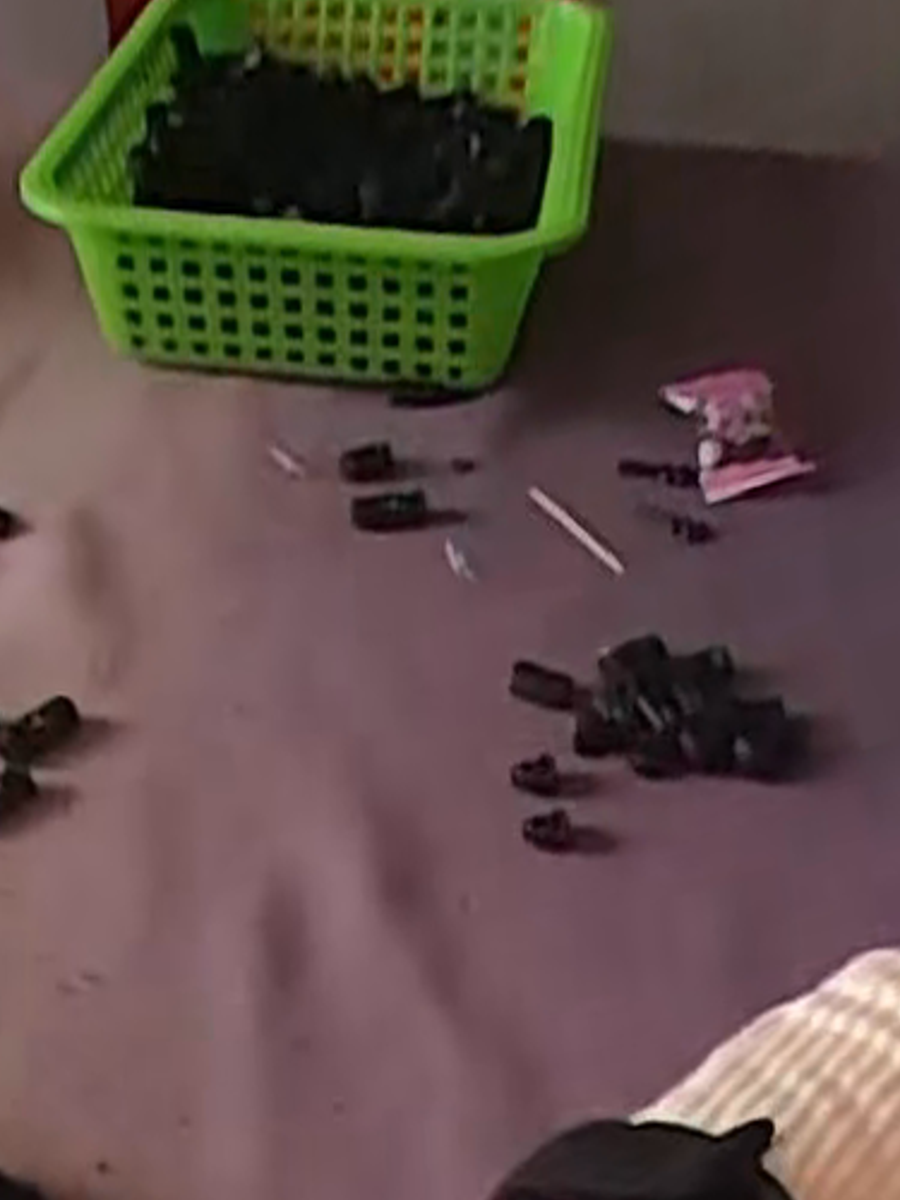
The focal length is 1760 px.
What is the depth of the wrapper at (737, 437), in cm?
68.0
